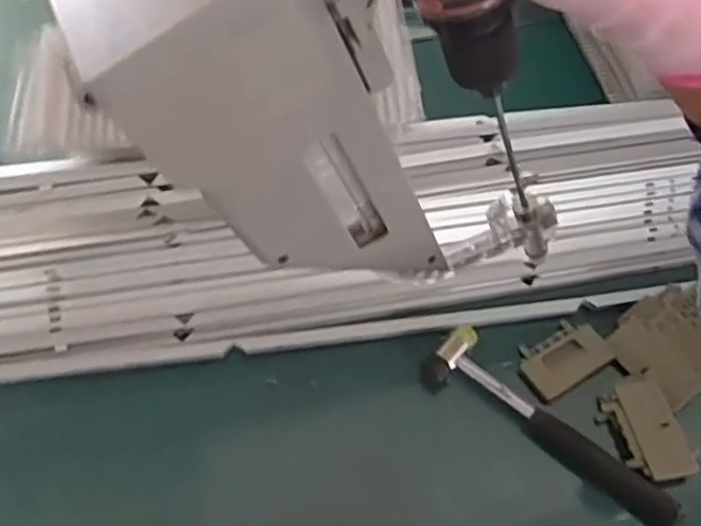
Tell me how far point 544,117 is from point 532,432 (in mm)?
306

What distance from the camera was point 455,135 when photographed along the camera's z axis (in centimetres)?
72.8

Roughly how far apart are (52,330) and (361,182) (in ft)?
1.51

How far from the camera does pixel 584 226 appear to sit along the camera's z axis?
0.67m

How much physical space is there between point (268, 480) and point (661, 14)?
2.431ft

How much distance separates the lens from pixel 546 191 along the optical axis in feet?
2.22

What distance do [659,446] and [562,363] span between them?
0.352 ft

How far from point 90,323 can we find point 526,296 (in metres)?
0.41

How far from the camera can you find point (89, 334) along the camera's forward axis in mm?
640

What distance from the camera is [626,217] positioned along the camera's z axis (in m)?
0.65

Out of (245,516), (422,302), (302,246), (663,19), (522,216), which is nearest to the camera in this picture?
(663,19)

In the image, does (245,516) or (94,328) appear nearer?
(94,328)

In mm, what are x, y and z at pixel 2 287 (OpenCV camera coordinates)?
(-308, 22, 637)

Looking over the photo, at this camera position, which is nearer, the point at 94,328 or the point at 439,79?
the point at 94,328

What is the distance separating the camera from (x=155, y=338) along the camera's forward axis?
64.8 cm

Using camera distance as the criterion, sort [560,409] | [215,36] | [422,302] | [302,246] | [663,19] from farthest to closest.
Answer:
[422,302], [560,409], [302,246], [663,19], [215,36]

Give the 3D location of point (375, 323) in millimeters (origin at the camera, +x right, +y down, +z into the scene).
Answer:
(25, 59, 691)

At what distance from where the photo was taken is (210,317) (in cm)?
65.6

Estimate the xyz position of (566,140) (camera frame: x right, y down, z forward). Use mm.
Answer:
(210, -119, 686)

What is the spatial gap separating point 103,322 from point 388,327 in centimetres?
26.4

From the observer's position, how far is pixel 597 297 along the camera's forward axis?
0.68 meters

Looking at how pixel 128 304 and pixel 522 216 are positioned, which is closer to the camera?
pixel 522 216

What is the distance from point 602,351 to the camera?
2.143 feet
